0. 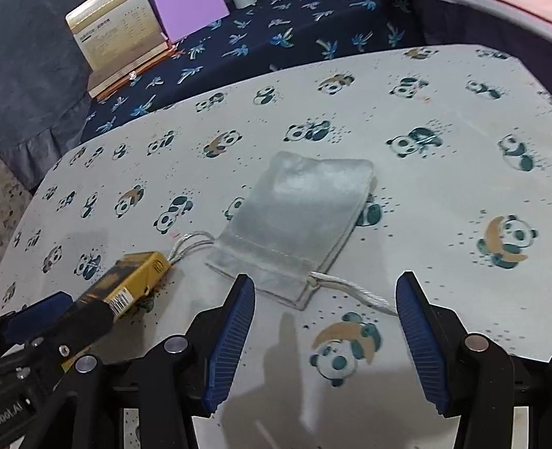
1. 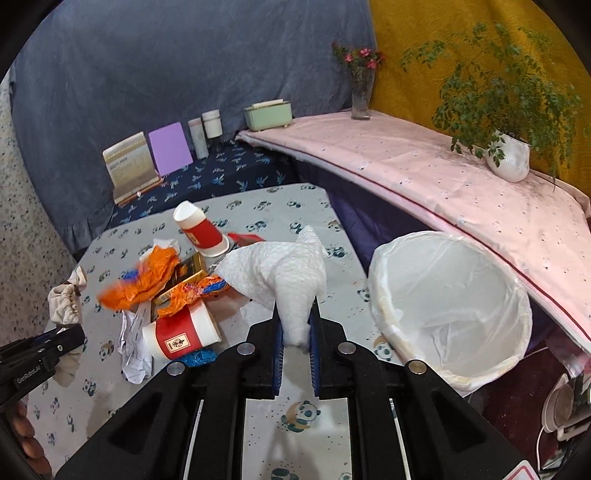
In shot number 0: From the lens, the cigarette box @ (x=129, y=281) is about 17 cm away.
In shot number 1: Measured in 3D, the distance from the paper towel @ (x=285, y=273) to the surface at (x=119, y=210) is 86 cm.
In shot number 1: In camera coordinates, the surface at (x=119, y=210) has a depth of 65 cm.
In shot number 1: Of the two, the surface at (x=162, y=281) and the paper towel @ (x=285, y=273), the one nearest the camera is the paper towel @ (x=285, y=273).
